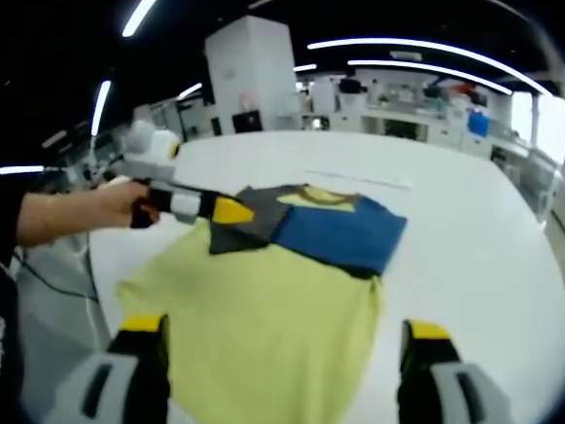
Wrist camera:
The depth of the shirt located at <282, 294> is 0.22 metres.
The 3D distance between the spot at <355, 183> and the white pillar located at <253, 70> comes to 2.73 metres.
In the depth comparison of the white pillar located at <253, 70> and the spot at <355, 183>, the closer one is the spot at <355, 183>.
The z-distance from the camera to the spot at <366, 148> is 0.71 metres.
